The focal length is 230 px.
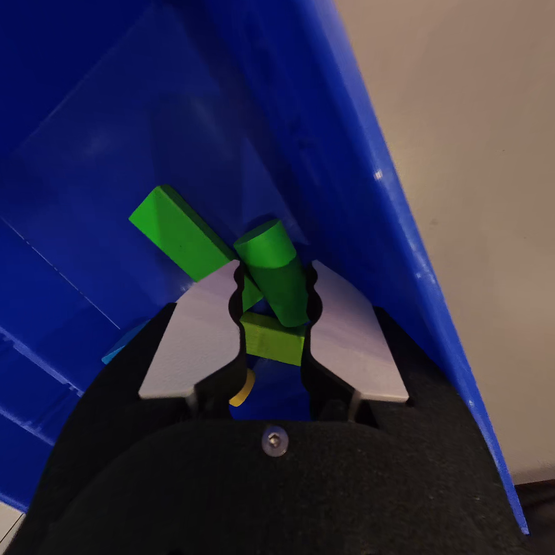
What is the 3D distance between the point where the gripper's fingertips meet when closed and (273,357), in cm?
7.0

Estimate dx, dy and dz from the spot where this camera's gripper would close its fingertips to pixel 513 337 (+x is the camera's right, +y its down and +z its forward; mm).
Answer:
(180, 53, 32)

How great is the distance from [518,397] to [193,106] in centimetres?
33.1

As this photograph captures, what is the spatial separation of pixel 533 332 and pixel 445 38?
0.200m

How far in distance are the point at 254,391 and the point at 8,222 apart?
22.5cm

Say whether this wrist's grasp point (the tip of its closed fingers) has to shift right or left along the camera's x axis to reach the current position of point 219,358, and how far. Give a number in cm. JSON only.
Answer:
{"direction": "left", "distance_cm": 1.7}

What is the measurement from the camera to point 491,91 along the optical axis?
0.116 metres

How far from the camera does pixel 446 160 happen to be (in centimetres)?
13.0

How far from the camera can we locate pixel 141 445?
0.048 m

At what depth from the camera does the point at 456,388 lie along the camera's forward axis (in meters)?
0.068

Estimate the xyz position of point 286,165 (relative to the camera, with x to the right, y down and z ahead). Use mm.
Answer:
(5, -64, 134)

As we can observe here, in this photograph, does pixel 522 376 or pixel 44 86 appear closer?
pixel 44 86

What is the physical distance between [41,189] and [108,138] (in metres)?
0.060

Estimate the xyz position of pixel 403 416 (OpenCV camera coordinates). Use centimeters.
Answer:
(3.1, 3.5, 5.8)

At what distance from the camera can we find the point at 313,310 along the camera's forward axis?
0.105 meters

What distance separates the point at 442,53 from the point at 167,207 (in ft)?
0.516

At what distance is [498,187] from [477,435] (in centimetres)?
14.3

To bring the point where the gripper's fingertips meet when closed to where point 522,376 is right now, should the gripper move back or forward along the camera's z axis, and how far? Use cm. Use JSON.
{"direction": "forward", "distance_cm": 4.8}

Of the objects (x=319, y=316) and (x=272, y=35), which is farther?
(x=319, y=316)

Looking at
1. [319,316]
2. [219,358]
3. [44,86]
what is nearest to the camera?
[219,358]

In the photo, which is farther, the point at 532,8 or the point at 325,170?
the point at 532,8

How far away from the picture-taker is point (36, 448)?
0.130 metres

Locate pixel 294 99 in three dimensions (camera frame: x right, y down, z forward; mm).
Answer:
(5, -47, 62)

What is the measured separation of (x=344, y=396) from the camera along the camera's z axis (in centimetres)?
6.5

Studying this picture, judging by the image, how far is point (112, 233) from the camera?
6.23 inches

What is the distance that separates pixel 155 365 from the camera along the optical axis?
2.70 inches

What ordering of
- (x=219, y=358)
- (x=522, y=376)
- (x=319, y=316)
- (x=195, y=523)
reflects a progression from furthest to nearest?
(x=522, y=376) > (x=319, y=316) > (x=219, y=358) > (x=195, y=523)
